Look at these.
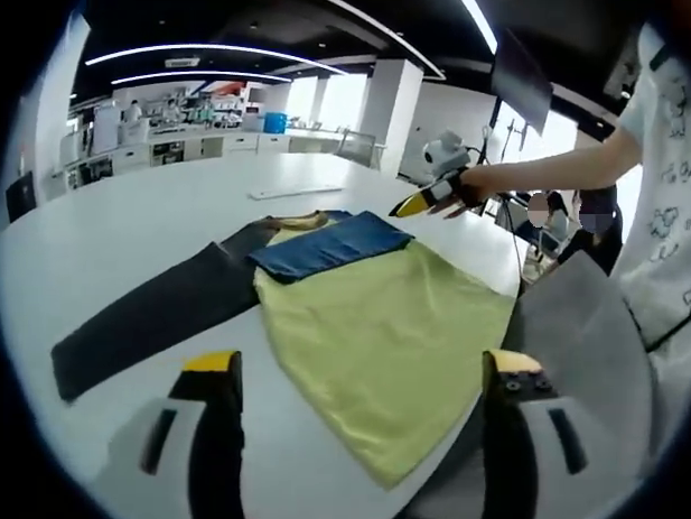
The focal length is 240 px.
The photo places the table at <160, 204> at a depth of 430 millimeters.
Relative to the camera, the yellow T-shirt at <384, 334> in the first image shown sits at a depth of 261 millimeters.
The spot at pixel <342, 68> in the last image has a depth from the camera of 4801 millimeters.
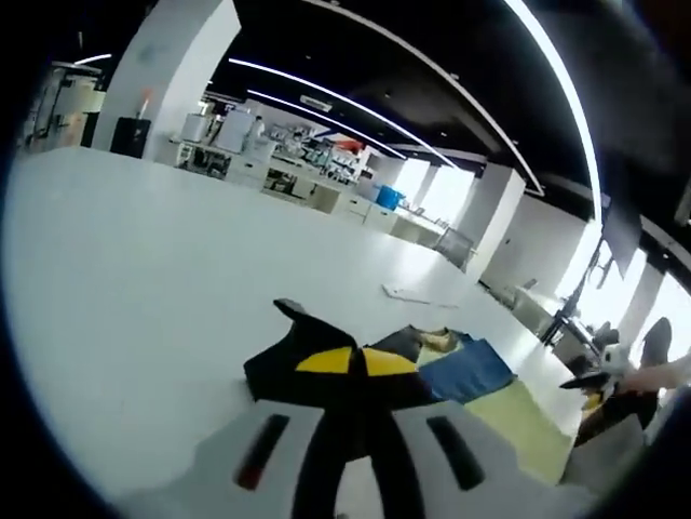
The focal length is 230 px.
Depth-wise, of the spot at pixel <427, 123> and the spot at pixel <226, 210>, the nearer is the spot at pixel <226, 210>.
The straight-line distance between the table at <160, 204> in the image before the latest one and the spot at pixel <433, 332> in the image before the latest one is 623 millimeters.
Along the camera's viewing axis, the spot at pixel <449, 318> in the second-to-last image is 302 millimeters out.
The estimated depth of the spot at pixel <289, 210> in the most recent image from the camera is 812 millimeters.
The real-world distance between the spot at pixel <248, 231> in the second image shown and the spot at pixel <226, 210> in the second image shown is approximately 128 millimeters.
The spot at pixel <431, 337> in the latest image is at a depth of 411 millimeters.
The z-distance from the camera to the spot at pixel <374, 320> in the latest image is 402 millimeters.
